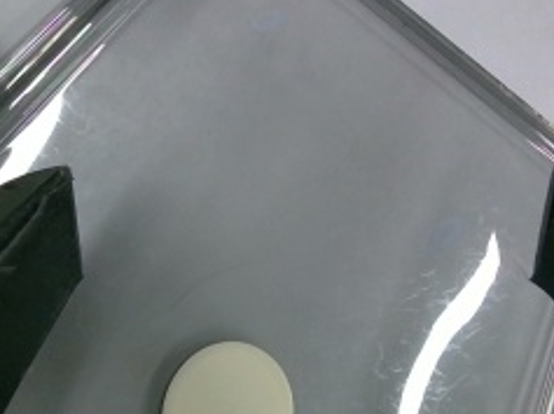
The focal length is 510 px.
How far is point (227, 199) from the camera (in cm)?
15.1
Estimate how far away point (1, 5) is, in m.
0.15
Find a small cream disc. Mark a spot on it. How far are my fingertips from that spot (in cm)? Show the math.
Where the fingertips would meet: pixel (301, 188), depth ≈ 11.4 cm
Small cream disc: pixel (227, 389), depth ≈ 13.2 cm
Forward = object depth - fingertip depth = 13.2 - 11.4 = 1.8 cm
Right of the fingertips ≈ -1.7 cm
Down from the fingertips ≈ 5.4 cm
Total distance = sqrt(forward^2 + right^2 + down^2) = sqrt(1.8^2 + (-1.7)^2 + 5.4^2) = 5.9 cm
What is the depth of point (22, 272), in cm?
7.2
